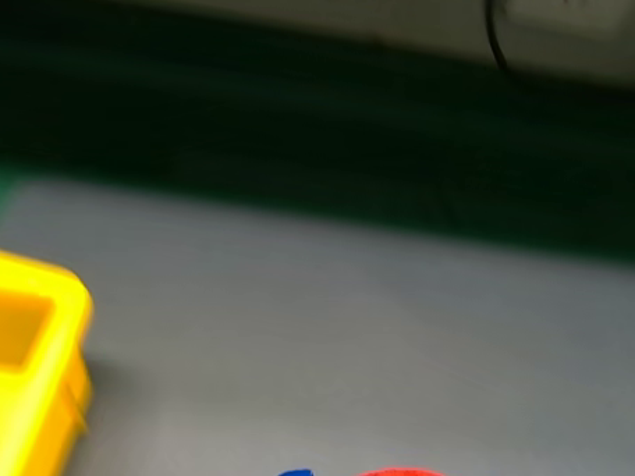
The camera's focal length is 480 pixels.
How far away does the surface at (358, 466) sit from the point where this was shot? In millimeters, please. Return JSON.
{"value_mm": 200}
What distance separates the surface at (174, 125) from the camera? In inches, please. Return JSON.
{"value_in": 14.3}
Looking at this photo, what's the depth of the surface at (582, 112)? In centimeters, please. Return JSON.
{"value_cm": 42.8}
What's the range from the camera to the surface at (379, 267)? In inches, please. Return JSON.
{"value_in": 11.0}
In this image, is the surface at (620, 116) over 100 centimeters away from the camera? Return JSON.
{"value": false}
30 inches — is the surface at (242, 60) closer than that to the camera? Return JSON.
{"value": true}
